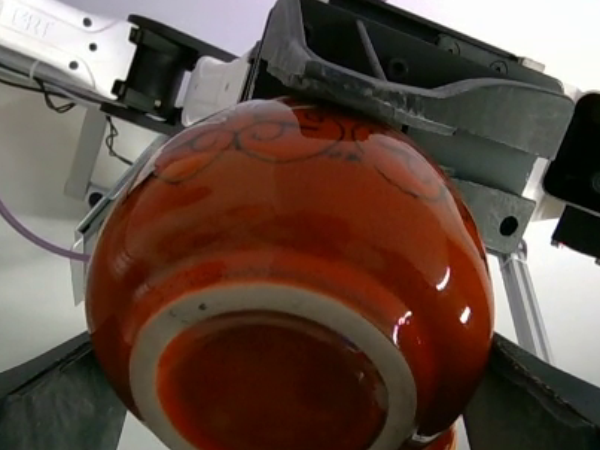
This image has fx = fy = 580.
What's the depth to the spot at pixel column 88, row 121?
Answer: 83 centimeters
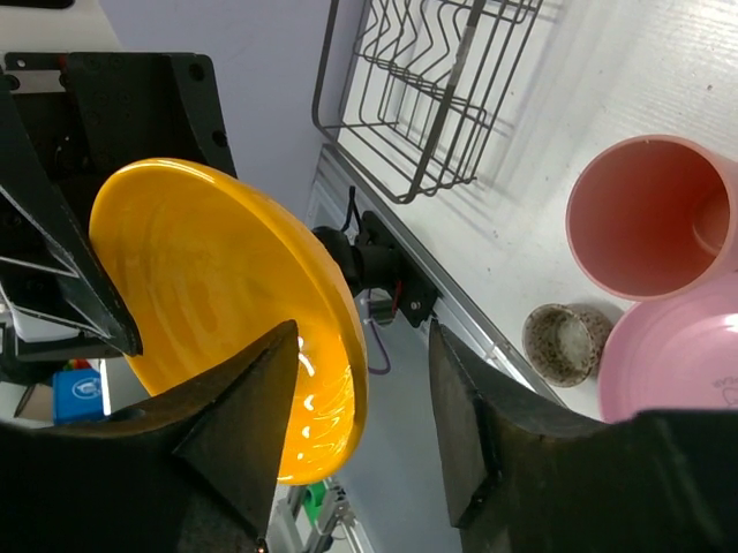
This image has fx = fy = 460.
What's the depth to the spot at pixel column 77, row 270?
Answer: 16 centimeters
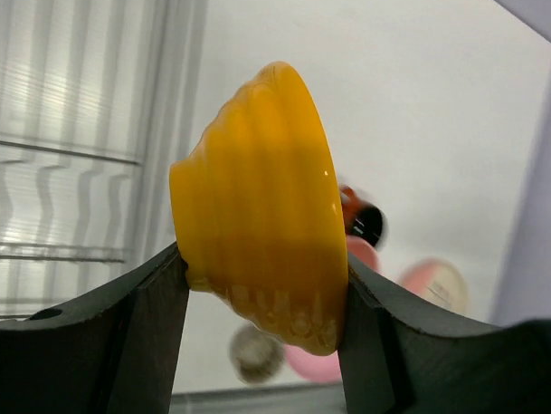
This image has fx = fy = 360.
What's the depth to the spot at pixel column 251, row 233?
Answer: 11 centimeters
